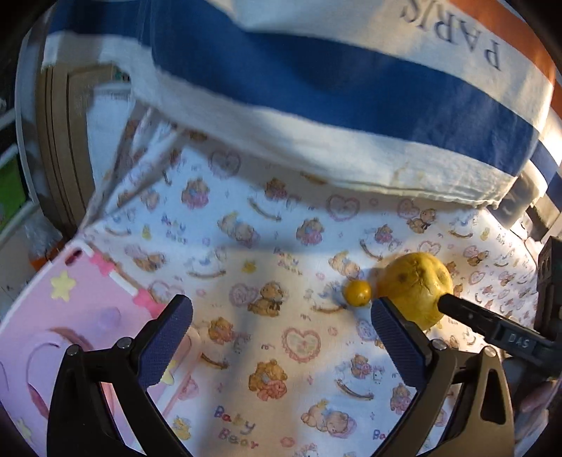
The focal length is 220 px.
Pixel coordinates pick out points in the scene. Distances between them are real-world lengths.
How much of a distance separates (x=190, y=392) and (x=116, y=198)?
22.6cm

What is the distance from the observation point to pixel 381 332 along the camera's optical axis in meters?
0.09

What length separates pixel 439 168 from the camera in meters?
0.13

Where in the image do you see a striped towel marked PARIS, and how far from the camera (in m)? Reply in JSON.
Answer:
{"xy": [316, 88], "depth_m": 0.112}

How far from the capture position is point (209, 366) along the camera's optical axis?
13.8 cm

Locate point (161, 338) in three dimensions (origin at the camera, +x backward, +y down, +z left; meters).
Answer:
(-0.072, 0.042, 0.049)

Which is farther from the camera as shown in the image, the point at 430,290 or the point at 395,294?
the point at 395,294

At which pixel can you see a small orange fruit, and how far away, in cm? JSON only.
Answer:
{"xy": [357, 293], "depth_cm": 19.8}

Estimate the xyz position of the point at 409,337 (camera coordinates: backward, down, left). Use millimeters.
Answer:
(-67, 41, -51)

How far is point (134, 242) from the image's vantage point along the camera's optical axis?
0.692 ft

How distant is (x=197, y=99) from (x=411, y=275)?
0.738 feet

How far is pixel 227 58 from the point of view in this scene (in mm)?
95

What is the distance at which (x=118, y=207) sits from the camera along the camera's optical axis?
0.690 ft

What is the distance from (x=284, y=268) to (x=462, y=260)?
0.25m

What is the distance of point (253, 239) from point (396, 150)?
169mm

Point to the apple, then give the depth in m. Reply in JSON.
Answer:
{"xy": [415, 288], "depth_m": 0.166}

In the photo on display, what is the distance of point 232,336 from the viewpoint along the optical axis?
0.16 metres

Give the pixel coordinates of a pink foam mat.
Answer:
[70, 316]

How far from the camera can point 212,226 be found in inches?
9.05

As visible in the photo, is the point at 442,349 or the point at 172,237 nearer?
the point at 442,349

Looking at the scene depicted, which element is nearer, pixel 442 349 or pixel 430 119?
pixel 442 349
